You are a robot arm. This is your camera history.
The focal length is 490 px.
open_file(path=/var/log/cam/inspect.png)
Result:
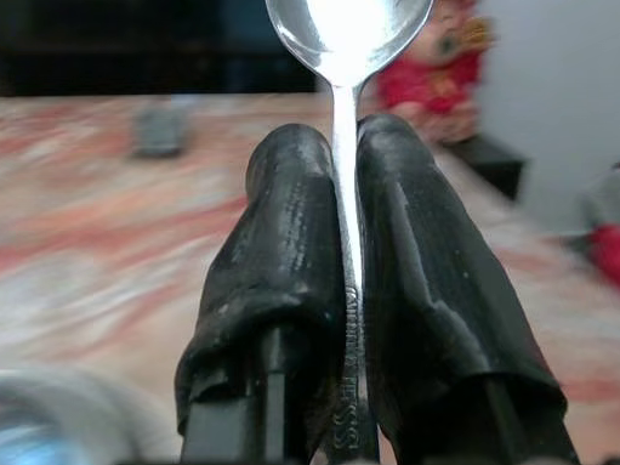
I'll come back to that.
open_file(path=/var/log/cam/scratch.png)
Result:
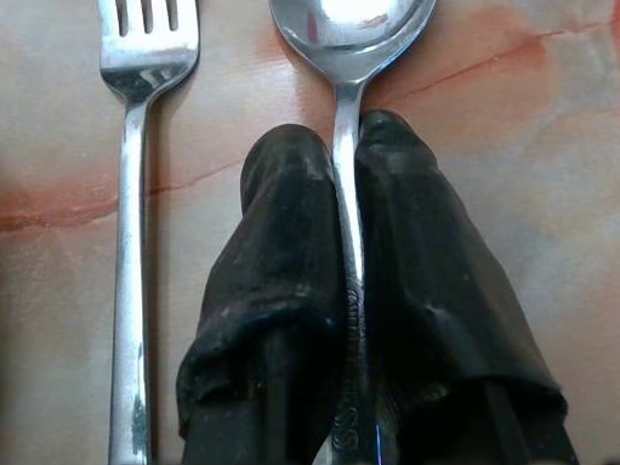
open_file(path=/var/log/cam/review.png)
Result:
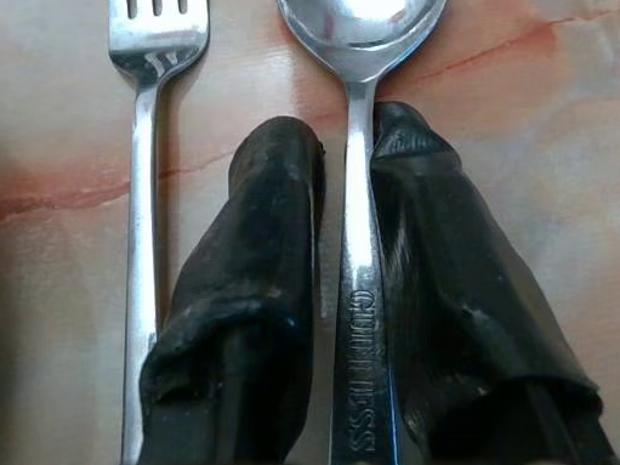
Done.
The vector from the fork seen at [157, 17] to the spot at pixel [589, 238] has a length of 10.7 cm.
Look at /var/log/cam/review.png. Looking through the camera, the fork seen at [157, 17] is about 11.1 cm away.
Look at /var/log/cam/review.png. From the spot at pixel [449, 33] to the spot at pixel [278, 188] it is 6.5 cm.
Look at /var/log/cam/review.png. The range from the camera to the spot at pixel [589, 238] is 9.8 cm.
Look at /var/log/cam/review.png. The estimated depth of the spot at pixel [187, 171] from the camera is 10.4 cm.
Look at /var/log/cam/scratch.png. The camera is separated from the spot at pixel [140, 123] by 10.4 cm.
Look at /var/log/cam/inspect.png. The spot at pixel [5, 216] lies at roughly 43.3 cm from the camera.
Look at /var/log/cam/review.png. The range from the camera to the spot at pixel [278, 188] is 7.6 cm.
